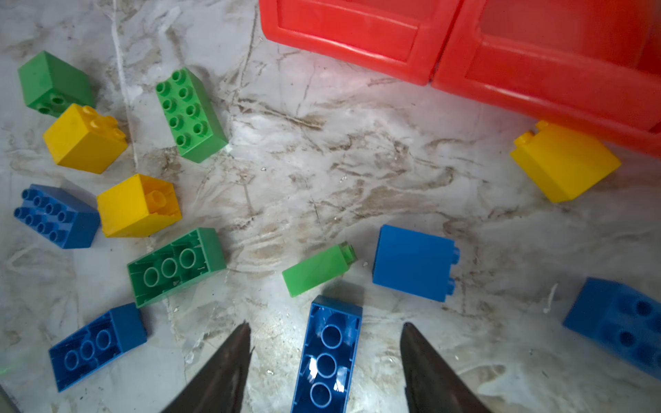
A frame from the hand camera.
### To widen the gripper's gap from the yellow square brick at (563, 158), is a move to the left or to the right needed?
Left

### The green brick at (182, 263) and the yellow block at (138, 207): which one is farther from the gripper's fingertips?
The yellow block

### So if the arm pushes the gripper 47 mm forward, do the fingertips end up past the yellow square brick at (563, 158) or not?
No

### Which direction in the image, down or up, should the yellow square brick at (563, 158) be moved toward the green brick at (182, 263)?
Down

